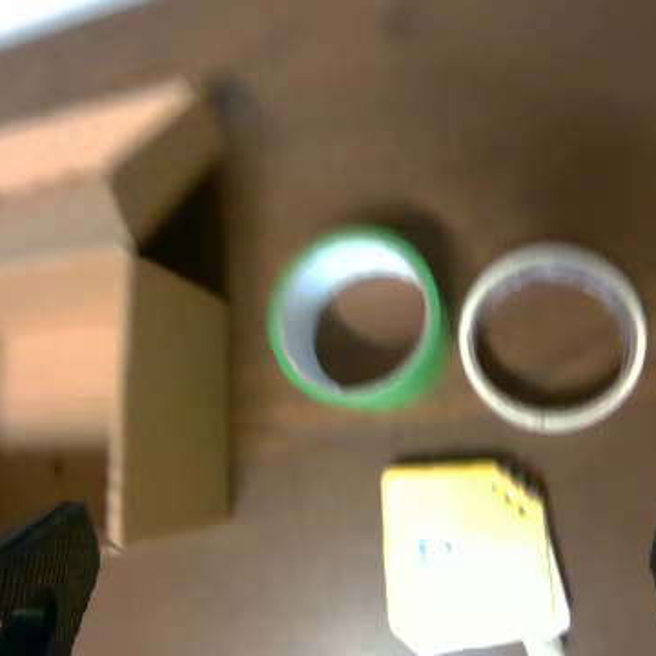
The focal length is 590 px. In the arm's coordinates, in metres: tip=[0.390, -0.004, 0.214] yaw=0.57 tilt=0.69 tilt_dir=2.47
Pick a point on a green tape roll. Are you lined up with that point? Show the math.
Green tape roll: at (361, 254)
Spot straight below the gripper: (480, 485)
Gap right in the picture ~ -0.057 m
Gap up in the picture ~ 0.117 m
Picture right, in the arm's axes = (cos(yaw), sin(yaw)) = (cos(0.57), sin(0.57)) = (0.842, 0.540)
Picture up, in the arm's axes = (-sin(yaw), cos(yaw)) = (-0.540, 0.842)
Move = gap right * picture right + gap up * picture up = -0.057 * (0.842, 0.540) + 0.117 * (-0.540, 0.842) = (-0.111, 0.068) m
Goal = tip + move = (0.390, -0.004) + (-0.111, 0.068) = (0.279, 0.064) m
Length of the move = sqrt((-0.111)**2 + 0.068**2) = 0.130 m
Lined up (within 0.02 m)? 0.130 >= 0.02, so no
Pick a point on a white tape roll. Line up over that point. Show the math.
White tape roll: at (543, 263)
Spot straight below the gripper: (480, 485)
Gap right in the picture ~ 0.036 m
Gap up in the picture ~ 0.115 m
Picture right, in the arm's axes = (cos(yaw), sin(yaw)) = (cos(0.57), sin(0.57)) = (0.842, 0.540)
Picture up, in the arm's axes = (-sin(yaw), cos(yaw)) = (-0.540, 0.842)
Move = gap right * picture right + gap up * picture up = 0.036 * (0.842, 0.540) + 0.115 * (-0.540, 0.842) = (-0.032, 0.116) m
Goal = tip + move = (0.390, -0.004) + (-0.032, 0.116) = (0.358, 0.112) m
Length of the move = sqrt((-0.032)**2 + 0.116**2) = 0.120 m
Lined up to begin with (within 0.02 m)? 0.120 >= 0.02, so no
